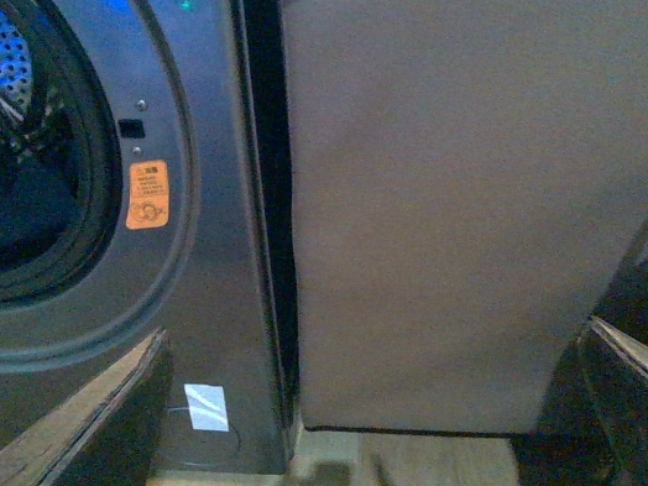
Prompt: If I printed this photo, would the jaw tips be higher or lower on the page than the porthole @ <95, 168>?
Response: lower

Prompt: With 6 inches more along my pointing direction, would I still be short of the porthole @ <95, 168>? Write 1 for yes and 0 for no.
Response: 1

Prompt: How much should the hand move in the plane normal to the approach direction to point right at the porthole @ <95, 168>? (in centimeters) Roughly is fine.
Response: left by 18 centimeters; down by 8 centimeters

